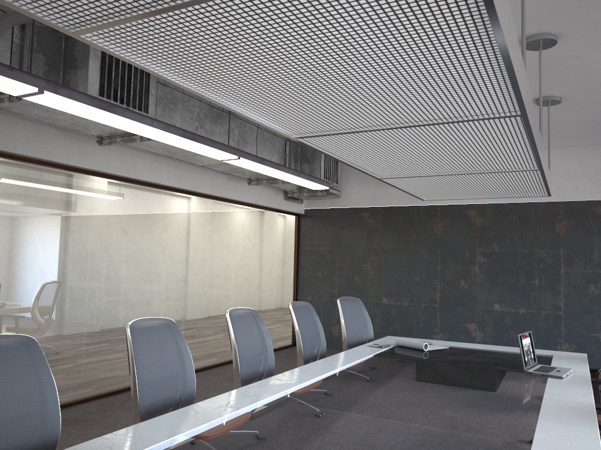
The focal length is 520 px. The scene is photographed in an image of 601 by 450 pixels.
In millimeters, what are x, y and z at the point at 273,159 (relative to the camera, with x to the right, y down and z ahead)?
(-360, -864, 6871)

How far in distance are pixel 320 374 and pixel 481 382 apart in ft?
3.55

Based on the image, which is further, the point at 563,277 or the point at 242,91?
the point at 563,277

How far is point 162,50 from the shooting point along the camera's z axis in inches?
78.8

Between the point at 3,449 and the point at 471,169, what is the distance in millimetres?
3611

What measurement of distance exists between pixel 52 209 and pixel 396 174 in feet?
11.0

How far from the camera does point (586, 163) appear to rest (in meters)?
7.62

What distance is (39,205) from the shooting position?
5024 millimetres

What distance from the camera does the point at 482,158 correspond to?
381 cm

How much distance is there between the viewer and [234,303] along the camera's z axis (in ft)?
25.9

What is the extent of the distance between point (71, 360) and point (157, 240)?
1736mm

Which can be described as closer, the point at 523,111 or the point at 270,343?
the point at 523,111

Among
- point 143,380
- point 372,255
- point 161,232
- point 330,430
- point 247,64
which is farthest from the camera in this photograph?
point 372,255

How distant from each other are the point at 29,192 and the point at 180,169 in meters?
2.06

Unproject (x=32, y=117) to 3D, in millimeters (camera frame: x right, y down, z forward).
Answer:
(-2247, -903, 4365)

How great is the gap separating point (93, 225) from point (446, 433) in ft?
14.5

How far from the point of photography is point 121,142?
195 inches

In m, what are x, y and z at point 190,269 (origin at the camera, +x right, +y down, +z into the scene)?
(-1.48, 0.60, 7.00)

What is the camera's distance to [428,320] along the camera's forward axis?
27.9 feet

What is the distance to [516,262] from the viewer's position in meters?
7.95

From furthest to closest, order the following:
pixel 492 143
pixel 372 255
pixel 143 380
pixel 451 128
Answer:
pixel 372 255 → pixel 492 143 → pixel 451 128 → pixel 143 380

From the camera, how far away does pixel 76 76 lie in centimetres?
395

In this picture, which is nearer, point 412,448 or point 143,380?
point 412,448
